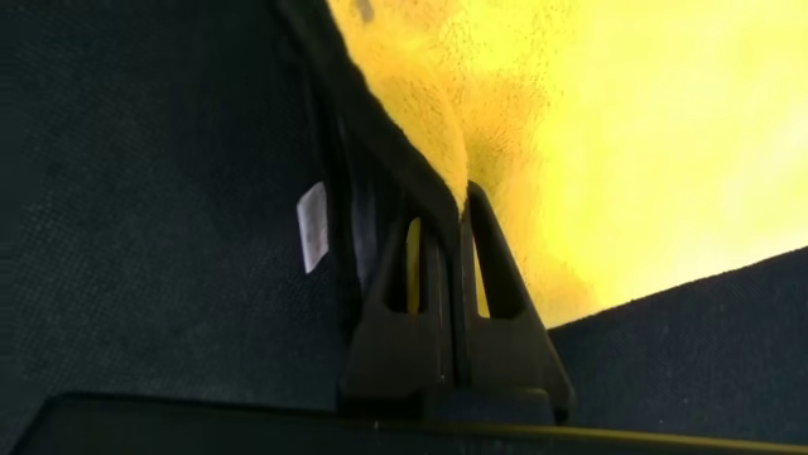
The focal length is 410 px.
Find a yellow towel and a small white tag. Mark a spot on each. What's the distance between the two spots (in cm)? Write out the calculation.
Yellow towel: pixel (615, 108), depth: about 15.1 cm
Small white tag: pixel (312, 215), depth: about 13.6 cm
Gap across the image: about 11.7 cm
Depth gap = 15.1 - 13.6 = 1.5 cm
Distance = sqrt(gap across the image^2 + depth gap^2) = sqrt(11.7^2 + 1.5^2) = 11.8 cm
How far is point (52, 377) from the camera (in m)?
0.124
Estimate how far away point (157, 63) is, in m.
0.118
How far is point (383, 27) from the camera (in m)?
0.126
